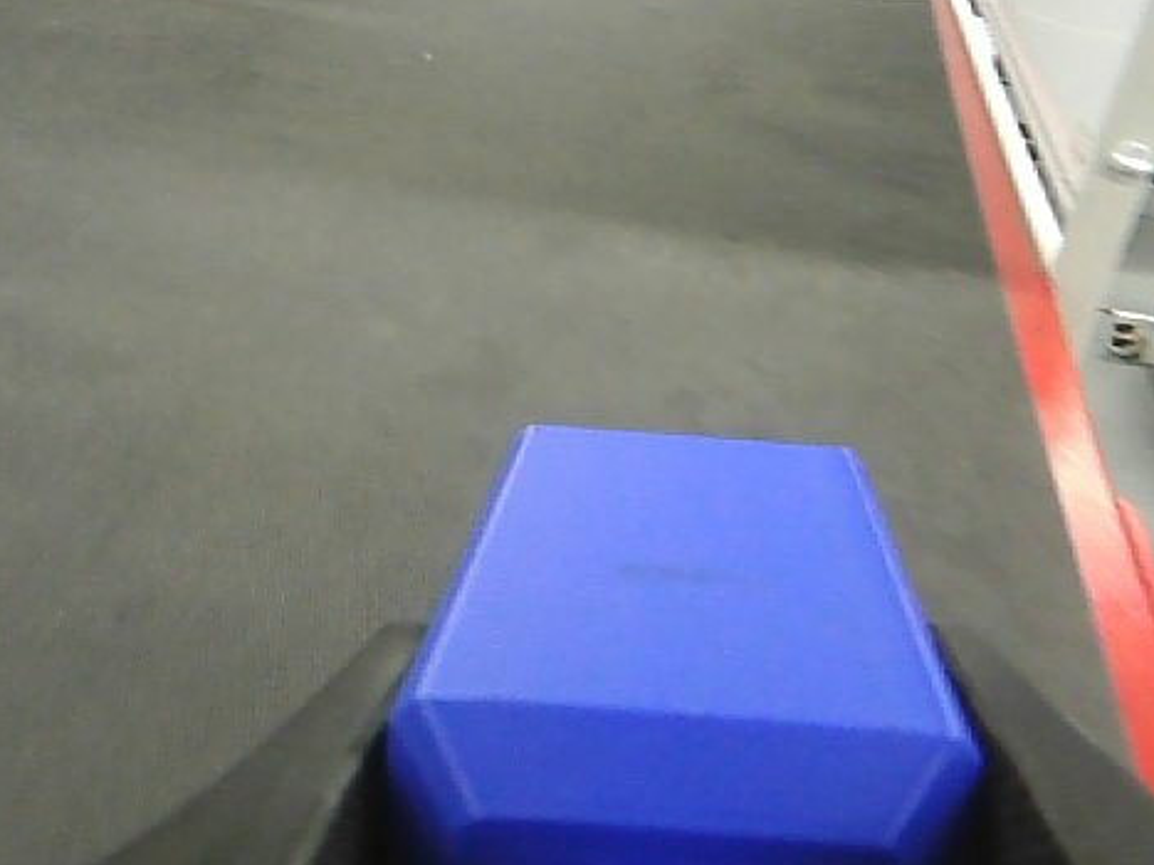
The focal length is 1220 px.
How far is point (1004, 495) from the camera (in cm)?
58.0
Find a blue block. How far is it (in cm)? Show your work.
Pixel: (680, 740)
Edge pixels: (389, 735), (969, 735)
Size in the image = 969 - 389 = 580 px
Physical size ≈ 4.5 cm
Distance = focal length × physical size / size in the image = 1220 × 4.5 / 580 = 9.5 cm
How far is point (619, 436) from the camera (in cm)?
15.1
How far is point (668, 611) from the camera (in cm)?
10.6
